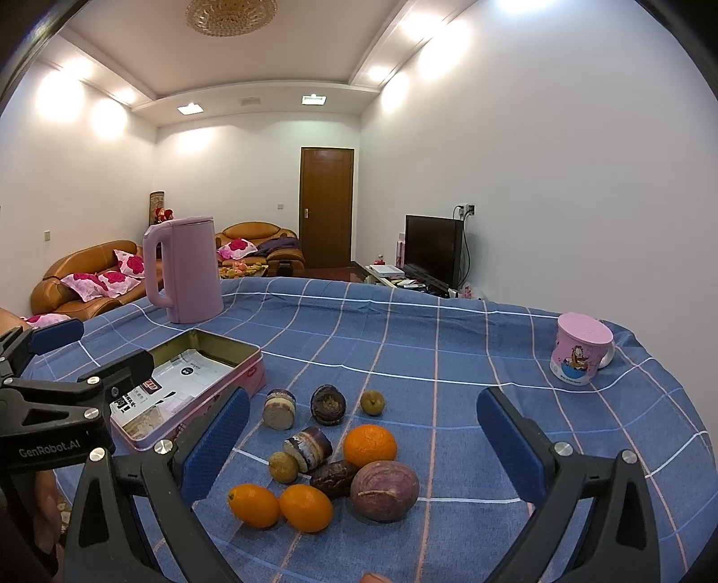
Q: Find the distance between the pink cup located at <579, 354> and the camera. Measure in cm.
A: The pink cup located at <579, 354> sits about 30.4 cm away.
Q: the spot at <202, 149> further than 700 cm from cam
A: no
Q: Does the camera see the purple fruit located at <384, 491> at a greater distance than the orange located at <370, 446>?
A: no
Q: Give the depth of the spot at <139, 369> relative to the camera. Measure in cm.
A: I'd estimate 11.2 cm.
Q: Of the spot at <239, 164> and the spot at <391, 330>, which has the smaller depth?
A: I'd say the spot at <391, 330>.
Q: What's the distance from my viewpoint to the spot at <440, 394> in cm?
A: About 32.3 cm.
